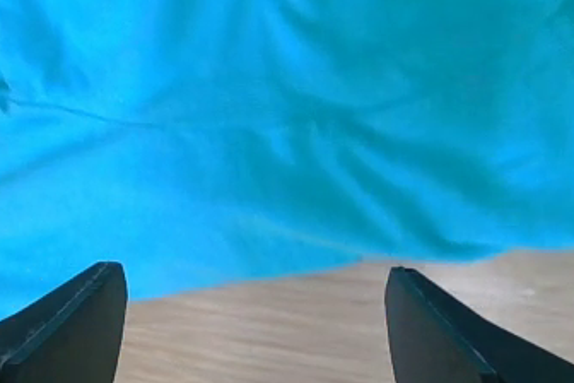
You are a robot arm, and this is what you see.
Centering the tool tip on the cloth at x=214, y=36 calls for a sideways translation of 1.6 cm to the left.
In the gripper's forward direction, the gap from the tips to the cloth at x=214, y=36 measures 11.9 cm.
